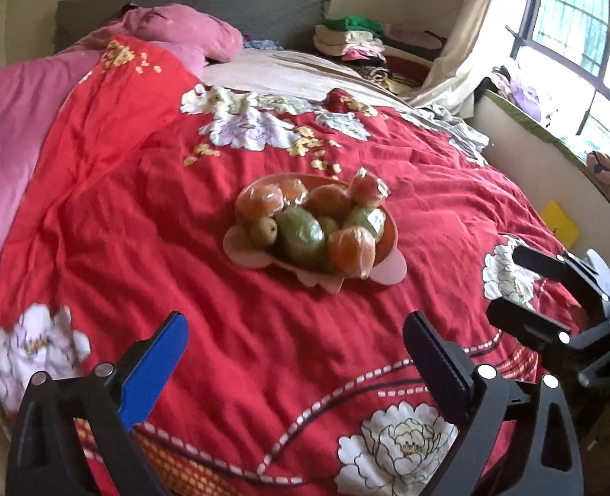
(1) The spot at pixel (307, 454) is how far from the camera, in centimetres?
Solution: 12.5
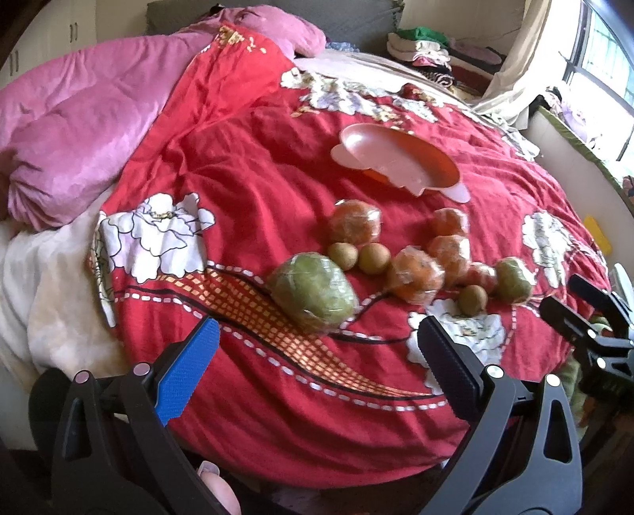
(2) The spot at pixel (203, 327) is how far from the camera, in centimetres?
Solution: 9.3
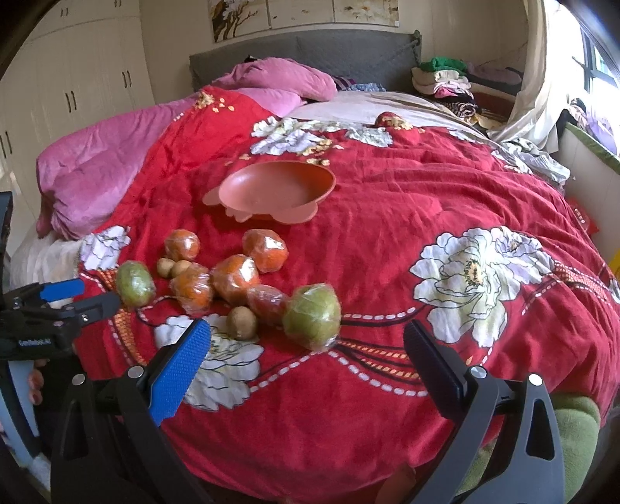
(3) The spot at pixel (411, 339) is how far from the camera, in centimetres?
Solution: 9.5
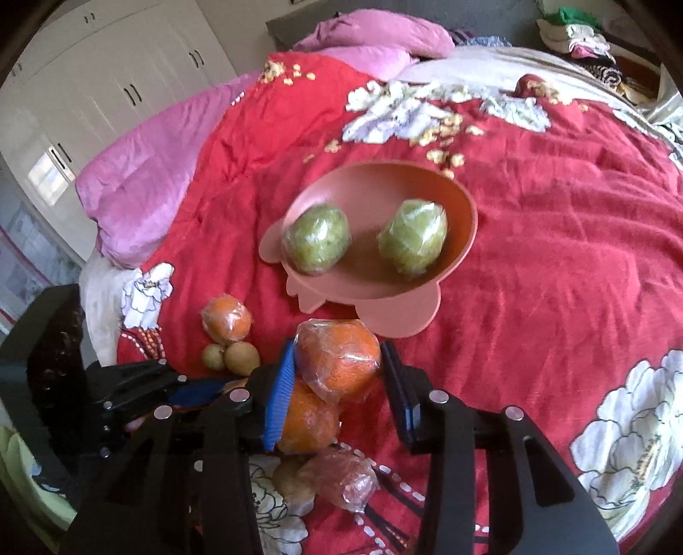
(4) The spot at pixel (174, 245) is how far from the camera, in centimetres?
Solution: 33.3
